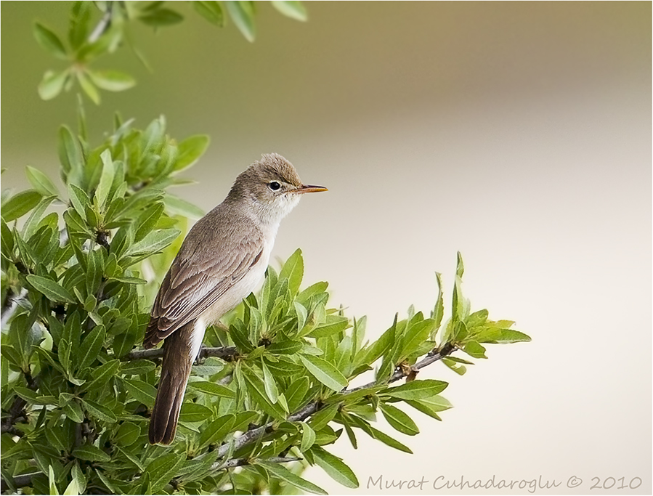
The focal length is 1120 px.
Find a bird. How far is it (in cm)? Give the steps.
Pixel: (217, 275)
Opposite edges: (149, 441), (280, 155)
Span in the image = √((280 - 149)² + (441 - 155)²) = 315 px
Real span ≈ 11.9 cm
Depth = focal length · real span / span in the image = 1120 · 11.9 / 315 = 42.3 cm
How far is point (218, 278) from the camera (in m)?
0.42
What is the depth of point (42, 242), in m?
0.38
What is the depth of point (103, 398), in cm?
37.0
